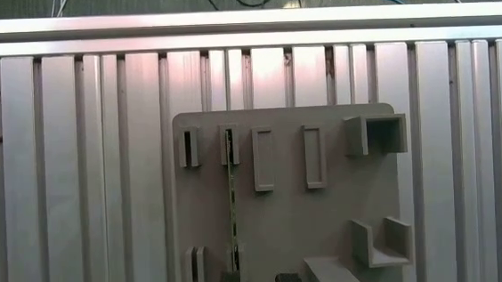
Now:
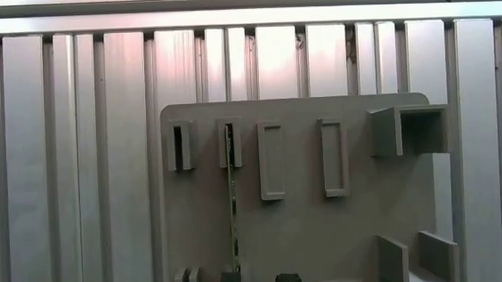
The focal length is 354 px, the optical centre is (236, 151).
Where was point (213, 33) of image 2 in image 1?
[215, 53]
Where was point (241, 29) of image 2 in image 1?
[239, 50]
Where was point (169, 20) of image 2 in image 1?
[179, 42]
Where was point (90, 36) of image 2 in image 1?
[114, 56]
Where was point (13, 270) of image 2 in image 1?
[51, 250]
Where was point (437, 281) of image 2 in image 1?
[396, 256]
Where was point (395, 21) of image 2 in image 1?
[366, 43]
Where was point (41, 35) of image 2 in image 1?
[73, 55]
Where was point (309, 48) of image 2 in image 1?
[295, 65]
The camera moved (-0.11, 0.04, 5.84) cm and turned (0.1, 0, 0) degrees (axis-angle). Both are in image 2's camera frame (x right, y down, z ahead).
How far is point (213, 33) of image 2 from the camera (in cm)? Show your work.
Match in image 1: (215, 53)
Lens distortion: small
Without the rotation = (215, 53) rotated by (-0.1, 0, 0) degrees = (215, 54)
Disparity in y = 54 − 33 = 21 px
Pixels from centre = 54 − 151 = -97 px
Depth = (focal length × move down − pixels from centre × move ahead) / disparity = (354 × 0.04 − (-97) × 5.84) / 21 = (14.16 − (-566.48)) / 21 = 580.64 / 21 = 27.6 cm
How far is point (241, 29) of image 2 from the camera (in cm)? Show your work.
Match in image 1: (239, 50)
Lens distortion: small
Without the rotation = (239, 50) rotated by (-0.1, 0, 0) degrees = (239, 51)
Disparity in y = 51 − 29 = 22 px
Pixels from centre = 51 − 151 = -100 px
Depth = (focal length × move down − pixels from centre × move ahead) / disparity = (354 × 0.04 − (-100) × 5.84) / 22 = (14.16 − (-584)) / 22 = 598.16 / 22 = 27.2 cm
